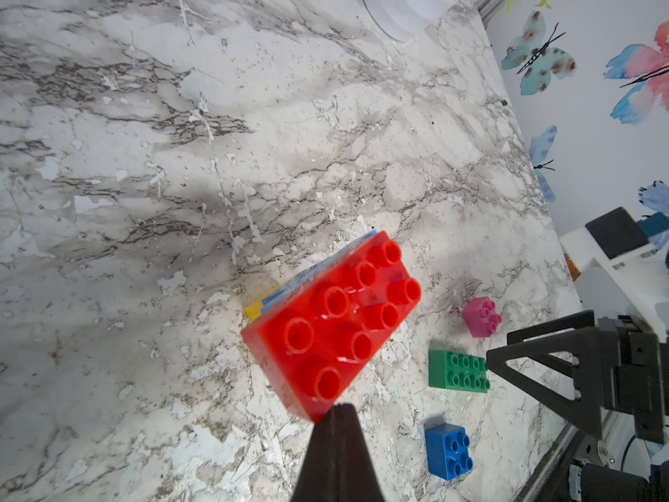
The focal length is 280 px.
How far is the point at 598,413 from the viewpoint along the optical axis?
0.184m

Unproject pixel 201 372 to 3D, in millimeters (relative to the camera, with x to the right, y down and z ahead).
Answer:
(-81, 70, 169)

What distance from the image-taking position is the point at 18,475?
4.78 inches

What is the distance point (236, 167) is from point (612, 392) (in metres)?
0.294

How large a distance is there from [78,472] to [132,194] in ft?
0.454

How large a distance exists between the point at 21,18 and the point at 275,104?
0.509 ft

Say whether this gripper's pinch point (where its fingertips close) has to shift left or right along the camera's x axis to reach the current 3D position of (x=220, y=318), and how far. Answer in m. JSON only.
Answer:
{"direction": "left", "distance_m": 0.074}

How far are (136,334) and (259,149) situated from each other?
149 millimetres

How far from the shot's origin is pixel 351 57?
32.4cm

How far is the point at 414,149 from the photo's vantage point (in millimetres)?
347

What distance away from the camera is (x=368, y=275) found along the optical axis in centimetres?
10.0

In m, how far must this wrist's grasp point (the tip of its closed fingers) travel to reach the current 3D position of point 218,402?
0.109

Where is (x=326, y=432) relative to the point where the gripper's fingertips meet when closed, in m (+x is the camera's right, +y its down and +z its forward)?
(-0.001, -0.005, -0.017)

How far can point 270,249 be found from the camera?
21.3 centimetres

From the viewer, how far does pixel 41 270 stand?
0.142 meters

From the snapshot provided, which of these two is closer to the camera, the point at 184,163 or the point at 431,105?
the point at 184,163

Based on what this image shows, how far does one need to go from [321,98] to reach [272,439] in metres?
0.276

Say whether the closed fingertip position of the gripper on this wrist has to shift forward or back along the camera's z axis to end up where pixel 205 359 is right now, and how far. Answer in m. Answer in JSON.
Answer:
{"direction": "forward", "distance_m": 0.077}

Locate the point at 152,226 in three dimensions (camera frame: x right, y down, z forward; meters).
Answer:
(-0.113, -0.014, 0.173)

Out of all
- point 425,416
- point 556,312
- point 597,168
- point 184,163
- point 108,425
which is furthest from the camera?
point 597,168

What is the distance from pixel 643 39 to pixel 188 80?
70.7cm

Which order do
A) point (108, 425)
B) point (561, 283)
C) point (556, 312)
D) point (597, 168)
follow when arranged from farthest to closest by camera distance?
point (597, 168)
point (561, 283)
point (556, 312)
point (108, 425)

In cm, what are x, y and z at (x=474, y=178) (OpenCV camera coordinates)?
(20.3, -9.8, 41.3)

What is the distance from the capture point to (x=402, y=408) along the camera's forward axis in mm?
245

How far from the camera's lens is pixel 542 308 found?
43.0cm

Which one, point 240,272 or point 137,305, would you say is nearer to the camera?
point 137,305
